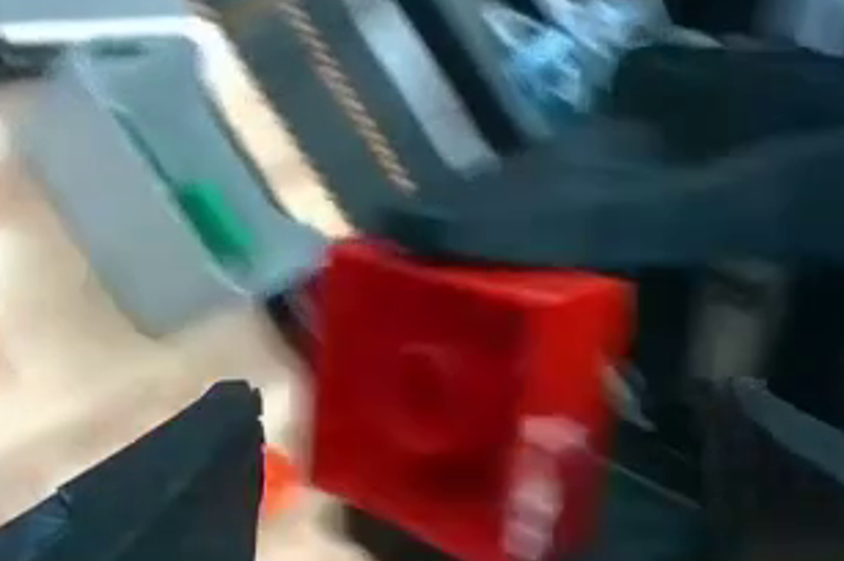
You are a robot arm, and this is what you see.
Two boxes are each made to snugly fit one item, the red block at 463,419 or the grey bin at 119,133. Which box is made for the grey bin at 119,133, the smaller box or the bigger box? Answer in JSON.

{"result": "the bigger box"}

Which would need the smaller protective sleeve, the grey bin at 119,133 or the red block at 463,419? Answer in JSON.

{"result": "the red block"}

